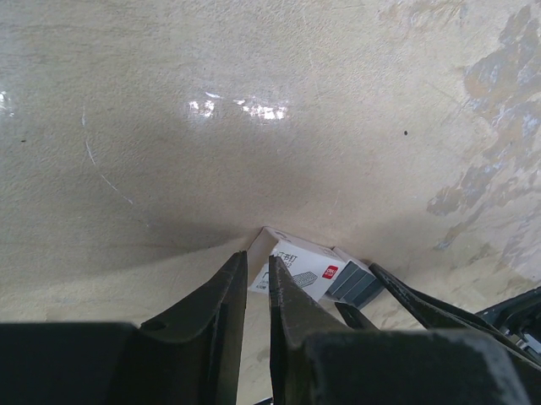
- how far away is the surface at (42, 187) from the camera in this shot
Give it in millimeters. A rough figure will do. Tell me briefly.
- It's roughly 110 mm from the lens.
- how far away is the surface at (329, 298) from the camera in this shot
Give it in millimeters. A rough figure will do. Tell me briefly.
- It's roughly 199 mm from the lens.
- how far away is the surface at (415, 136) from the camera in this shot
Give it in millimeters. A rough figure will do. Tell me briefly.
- It's roughly 177 mm from the lens.
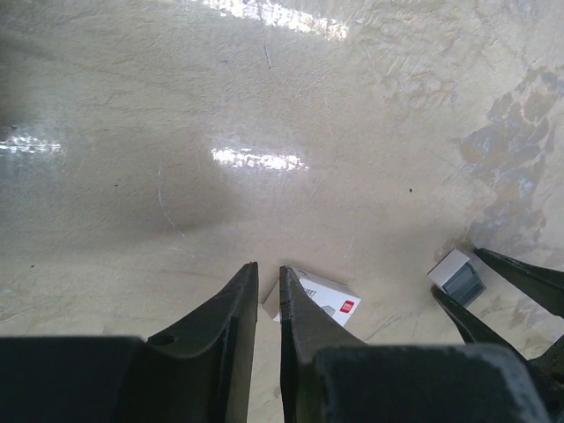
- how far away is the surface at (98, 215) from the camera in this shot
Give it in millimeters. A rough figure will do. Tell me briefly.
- It's roughly 146 mm from the lens.
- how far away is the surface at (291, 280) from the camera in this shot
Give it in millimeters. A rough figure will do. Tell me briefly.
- It's roughly 119 mm from the lens.
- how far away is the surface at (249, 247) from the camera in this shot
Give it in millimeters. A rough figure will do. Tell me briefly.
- It's roughly 185 mm from the lens.
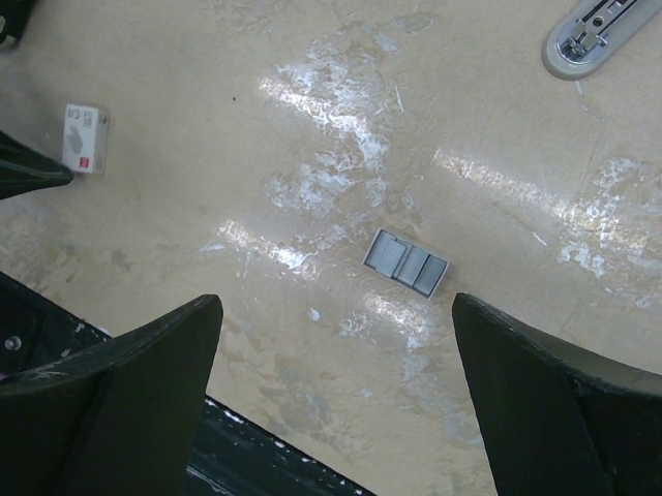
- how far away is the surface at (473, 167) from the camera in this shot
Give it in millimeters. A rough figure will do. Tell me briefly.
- It's roughly 276 mm from the lens.
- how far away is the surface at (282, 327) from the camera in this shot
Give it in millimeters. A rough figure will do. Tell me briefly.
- It's roughly 321 mm from the lens.
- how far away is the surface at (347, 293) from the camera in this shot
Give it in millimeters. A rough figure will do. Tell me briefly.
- It's roughly 306 mm from the lens.
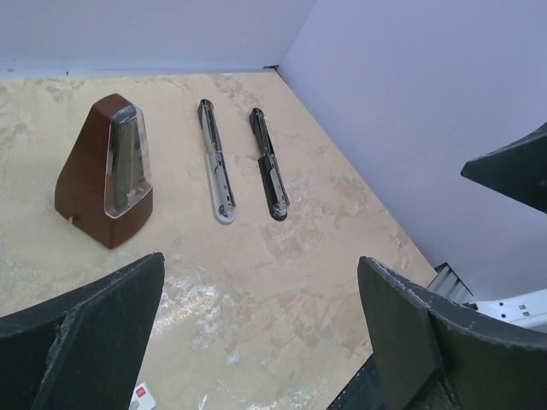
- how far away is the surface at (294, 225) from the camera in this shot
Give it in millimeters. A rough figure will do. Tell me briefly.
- It's roughly 663 mm from the lens.
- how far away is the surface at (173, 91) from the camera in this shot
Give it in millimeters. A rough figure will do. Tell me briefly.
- It's roughly 706 mm from the lens.
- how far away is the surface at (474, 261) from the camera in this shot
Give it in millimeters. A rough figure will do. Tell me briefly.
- It's roughly 787 mm from the lens.
